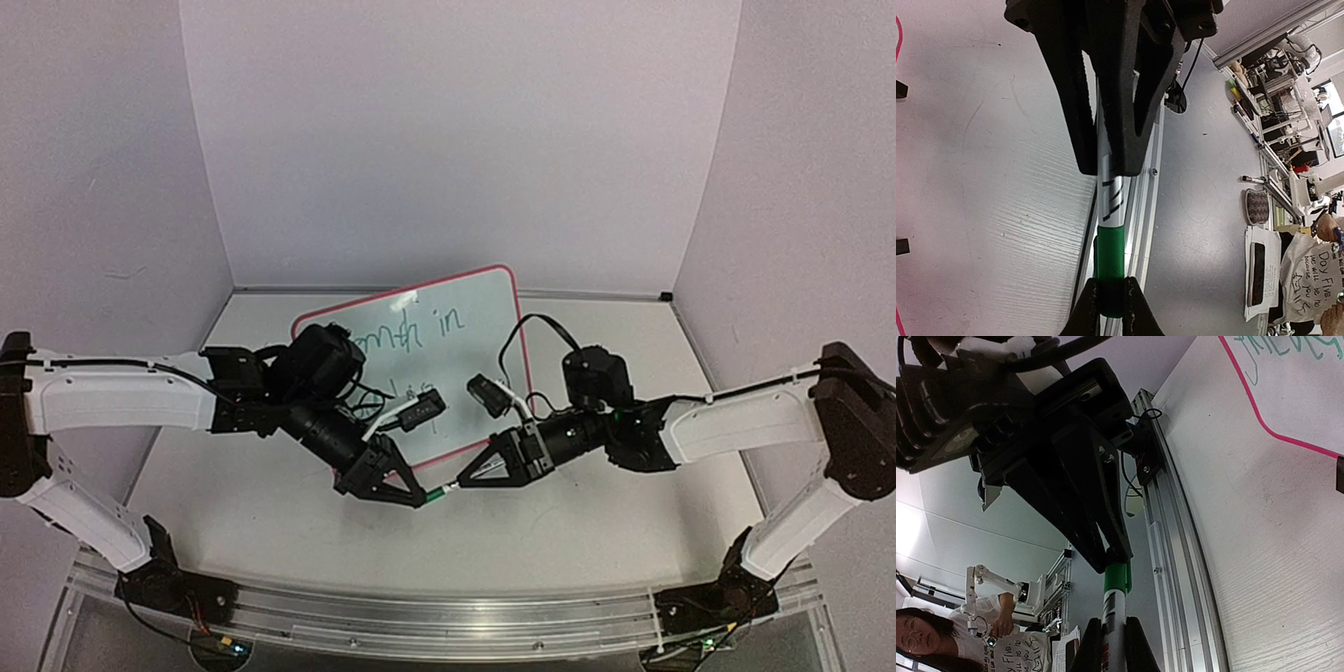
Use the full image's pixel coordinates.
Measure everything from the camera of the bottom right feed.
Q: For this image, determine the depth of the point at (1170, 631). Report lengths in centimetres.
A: Around 28.0 centimetres.
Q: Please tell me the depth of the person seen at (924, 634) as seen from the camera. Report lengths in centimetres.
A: Around 54.8 centimetres.
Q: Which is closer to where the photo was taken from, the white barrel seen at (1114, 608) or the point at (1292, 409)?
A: The white barrel seen at (1114, 608).
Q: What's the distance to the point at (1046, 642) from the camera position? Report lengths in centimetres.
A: Around 85.7 centimetres.
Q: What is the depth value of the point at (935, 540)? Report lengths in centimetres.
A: Around 170.9 centimetres.
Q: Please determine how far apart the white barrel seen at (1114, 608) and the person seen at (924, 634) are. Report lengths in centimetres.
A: Around 87.9 centimetres.
